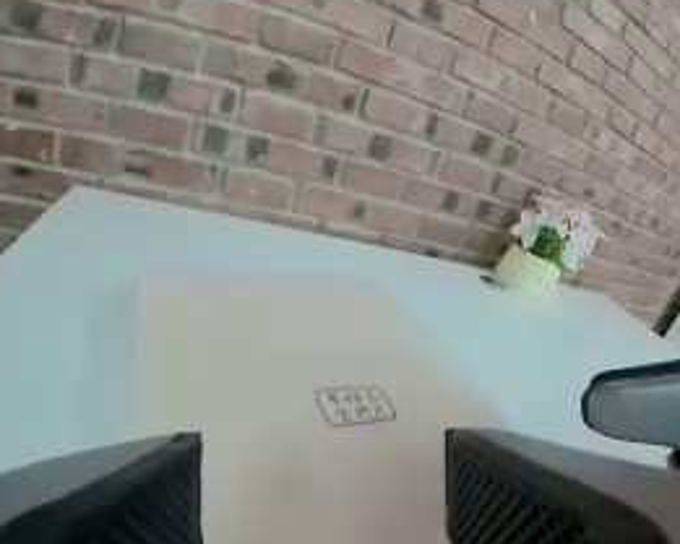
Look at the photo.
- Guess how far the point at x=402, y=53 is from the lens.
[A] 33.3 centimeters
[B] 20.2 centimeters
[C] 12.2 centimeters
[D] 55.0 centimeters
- D
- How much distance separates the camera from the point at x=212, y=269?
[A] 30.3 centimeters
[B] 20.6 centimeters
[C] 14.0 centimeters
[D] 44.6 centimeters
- D
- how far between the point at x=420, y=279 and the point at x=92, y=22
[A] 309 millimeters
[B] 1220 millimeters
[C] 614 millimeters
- C
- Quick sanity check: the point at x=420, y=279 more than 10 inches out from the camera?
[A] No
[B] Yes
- B
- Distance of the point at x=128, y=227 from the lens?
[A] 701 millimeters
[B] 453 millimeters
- B
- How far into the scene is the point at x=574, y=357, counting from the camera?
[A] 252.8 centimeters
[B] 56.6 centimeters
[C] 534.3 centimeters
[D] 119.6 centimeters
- B
